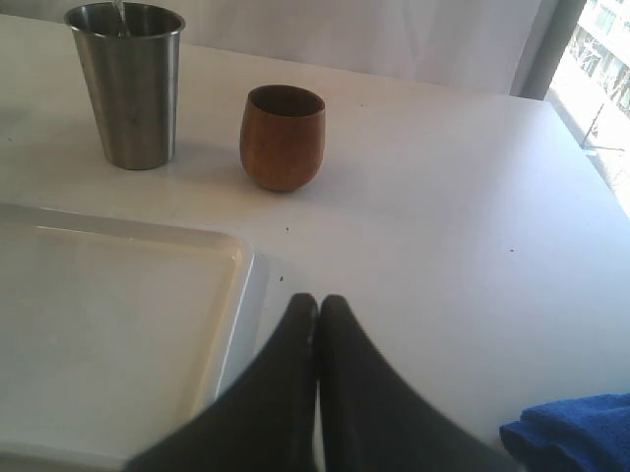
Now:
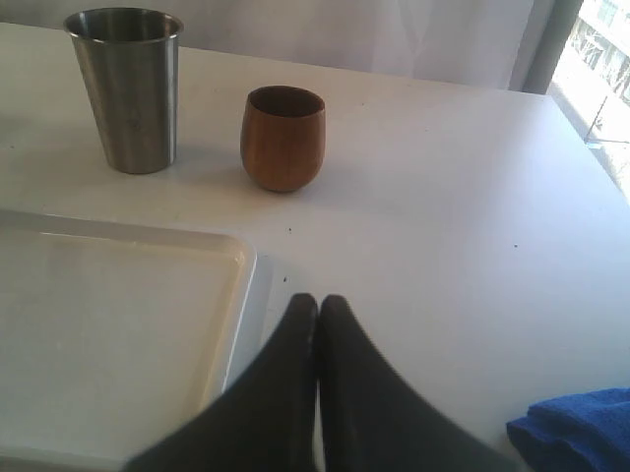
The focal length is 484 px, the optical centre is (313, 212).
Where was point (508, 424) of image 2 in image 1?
[501, 428]
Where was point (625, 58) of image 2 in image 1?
[622, 66]
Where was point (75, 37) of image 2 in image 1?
[76, 31]
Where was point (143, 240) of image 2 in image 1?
[140, 236]
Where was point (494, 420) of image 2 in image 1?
[489, 422]
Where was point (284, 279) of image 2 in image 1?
[281, 279]
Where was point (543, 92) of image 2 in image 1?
[542, 98]
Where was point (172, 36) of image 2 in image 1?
[174, 33]
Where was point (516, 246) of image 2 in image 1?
[512, 250]
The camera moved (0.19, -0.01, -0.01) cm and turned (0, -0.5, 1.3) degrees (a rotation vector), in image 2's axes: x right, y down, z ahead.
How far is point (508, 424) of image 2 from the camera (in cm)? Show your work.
Match in image 1: (501, 428)
Lens distortion: small
With the camera's turn undone = (501, 428) rotated by (0, 0.5, -1.3) degrees = (511, 424)
Parallax in x = 511 - 508 = 3 px, too small to triangulate
Depth by eye ~ 26.3 cm
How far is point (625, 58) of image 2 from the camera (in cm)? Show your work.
Match in image 1: (622, 66)
Lens distortion: small
With the camera's turn undone = (622, 66) rotated by (0, 0.5, -1.3) degrees = (625, 58)
Parallax in x = 625 - 625 = 0 px, too small to triangulate
Depth by eye ~ 153.0 cm
